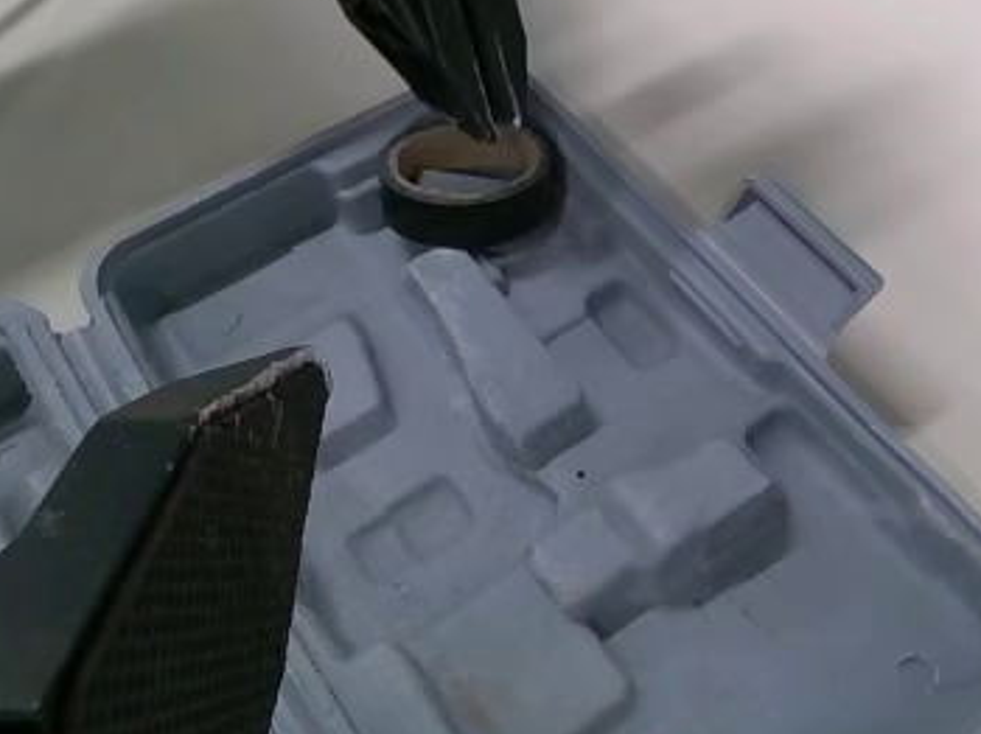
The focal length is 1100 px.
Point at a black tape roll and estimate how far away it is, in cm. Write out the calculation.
Pixel: (519, 166)
Endpoints: (382, 182), (561, 194)
Size in the image = sqrt((561 - 382)**2 + (194 - 182)**2) = 179 px
Actual size ~ 4.3 cm
Depth = focal length * actual size / size in the image = 1100 * 4.3 / 179 = 26.4 cm
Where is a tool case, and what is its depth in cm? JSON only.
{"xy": [662, 656], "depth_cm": 21.1}
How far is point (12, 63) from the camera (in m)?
0.313
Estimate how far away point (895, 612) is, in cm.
21.3
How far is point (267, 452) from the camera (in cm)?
8.7
